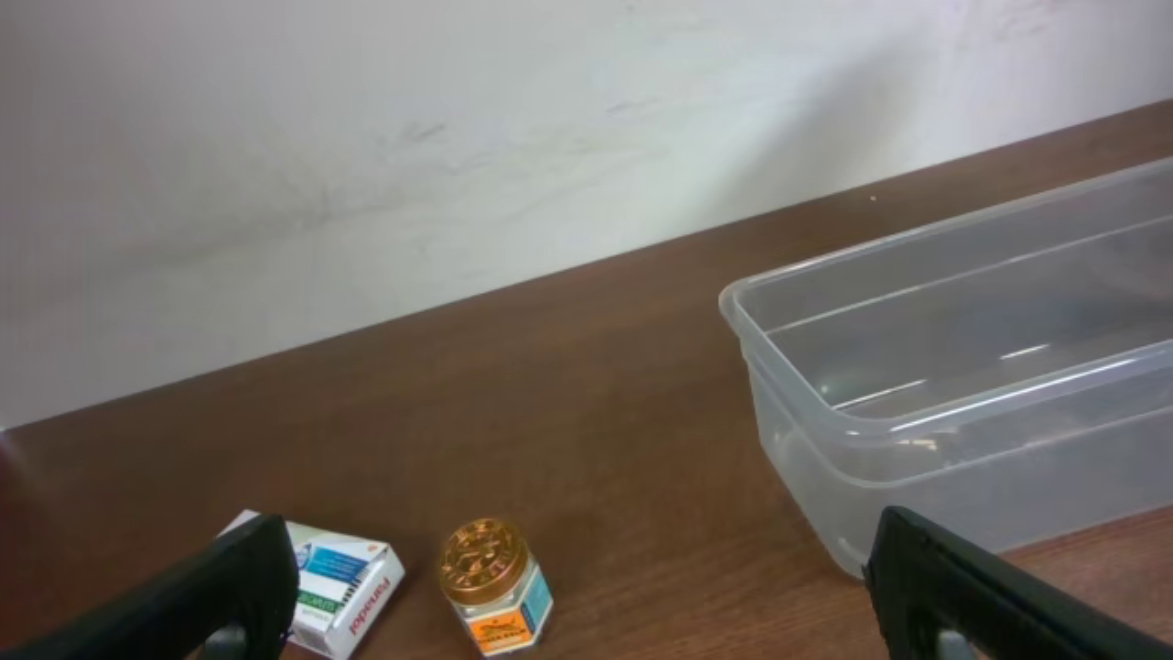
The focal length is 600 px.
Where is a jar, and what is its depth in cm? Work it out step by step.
Position in the image: (490, 571)
Endpoints: (456, 608), (535, 563)
Size in pixels = √((535 - 456)² + (608 - 563)²) = 91 px
True size ≈ 3.8 cm
Distance = focal length × true size / size in pixels = 600 × 3.8 / 91 = 25.1 cm
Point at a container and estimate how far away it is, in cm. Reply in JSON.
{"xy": [959, 347], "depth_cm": 34.7}
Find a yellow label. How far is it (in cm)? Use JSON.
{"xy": [499, 631], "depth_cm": 26.2}
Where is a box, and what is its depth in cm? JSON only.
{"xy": [349, 565], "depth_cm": 30.2}
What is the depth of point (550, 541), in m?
0.33
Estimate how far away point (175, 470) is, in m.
0.47
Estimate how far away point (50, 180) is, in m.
0.52
